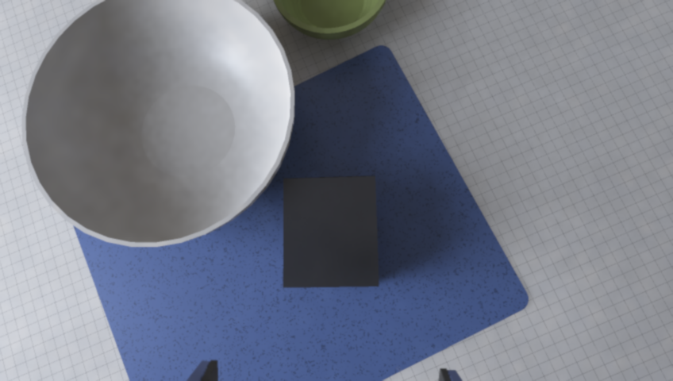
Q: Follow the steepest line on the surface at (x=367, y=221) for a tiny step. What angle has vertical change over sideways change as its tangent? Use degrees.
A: 0°
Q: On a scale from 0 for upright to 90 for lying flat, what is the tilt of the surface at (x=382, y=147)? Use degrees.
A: 90°
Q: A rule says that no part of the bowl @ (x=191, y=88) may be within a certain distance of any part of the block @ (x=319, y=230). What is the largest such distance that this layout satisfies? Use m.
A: 0.007 meters
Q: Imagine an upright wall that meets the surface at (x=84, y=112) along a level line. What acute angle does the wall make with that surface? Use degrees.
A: 46°
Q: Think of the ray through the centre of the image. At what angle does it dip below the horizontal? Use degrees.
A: 80°
